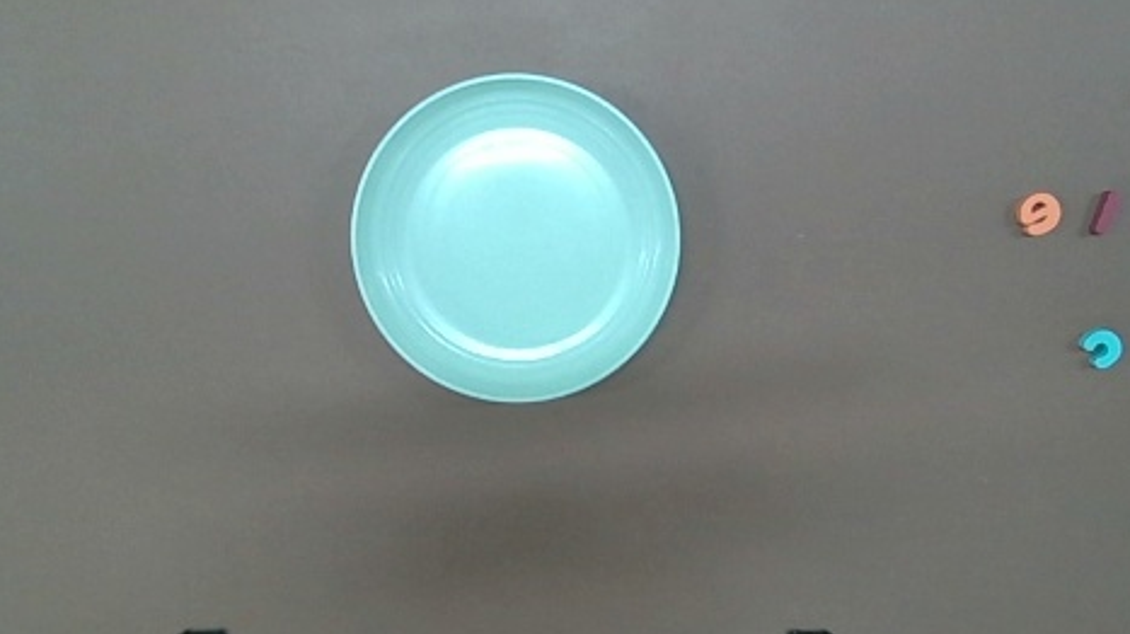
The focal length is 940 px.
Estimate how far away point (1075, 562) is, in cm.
61.9
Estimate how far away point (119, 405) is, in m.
0.596
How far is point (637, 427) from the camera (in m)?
0.603
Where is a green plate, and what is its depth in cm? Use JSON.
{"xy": [516, 218], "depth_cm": 57.9}
